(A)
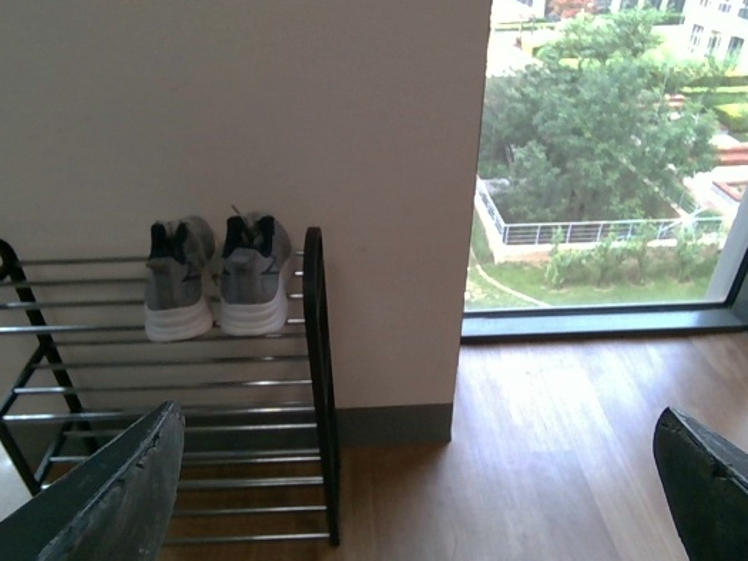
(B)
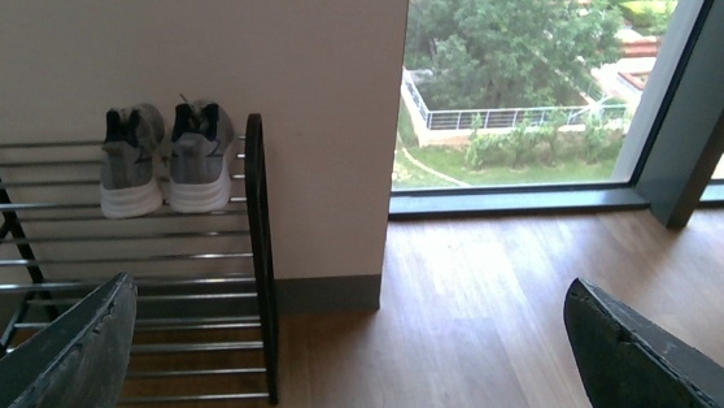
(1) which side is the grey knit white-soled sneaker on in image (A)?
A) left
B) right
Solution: A) left
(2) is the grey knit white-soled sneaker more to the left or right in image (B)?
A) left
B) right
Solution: A) left
